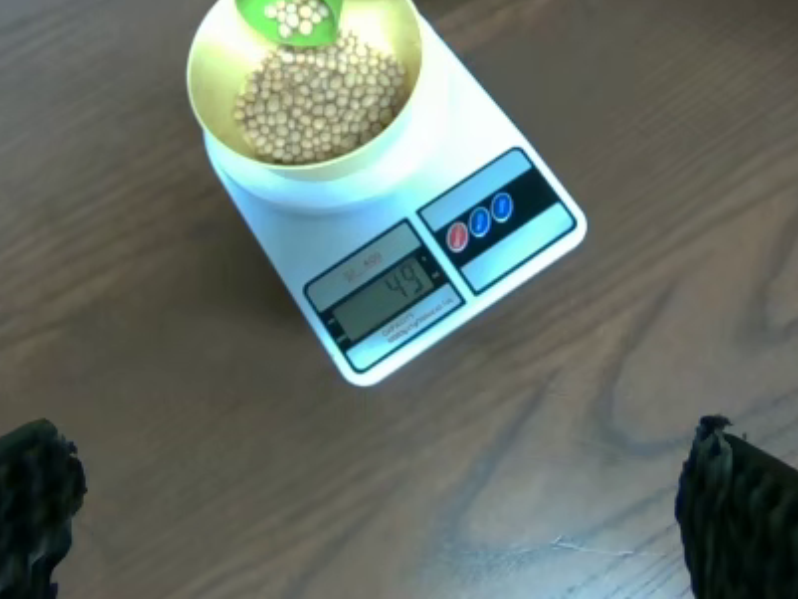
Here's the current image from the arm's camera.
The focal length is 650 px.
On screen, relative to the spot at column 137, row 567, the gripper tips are higher.
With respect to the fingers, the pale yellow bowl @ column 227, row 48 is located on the left.
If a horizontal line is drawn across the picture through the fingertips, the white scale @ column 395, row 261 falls above it.
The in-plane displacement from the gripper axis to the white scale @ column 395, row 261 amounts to 0.5 cm to the right and 8.8 cm down.
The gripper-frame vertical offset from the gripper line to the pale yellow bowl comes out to 1.3 cm up.
